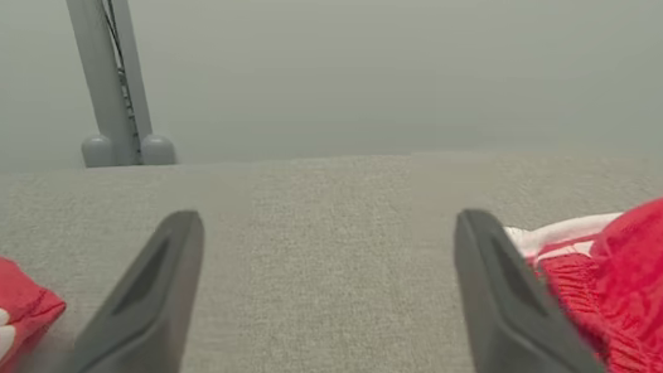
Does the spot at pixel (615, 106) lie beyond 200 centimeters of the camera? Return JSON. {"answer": false}
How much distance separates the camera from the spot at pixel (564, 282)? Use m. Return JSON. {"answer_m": 0.261}
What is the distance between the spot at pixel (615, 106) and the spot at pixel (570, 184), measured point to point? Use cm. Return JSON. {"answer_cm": 40.5}
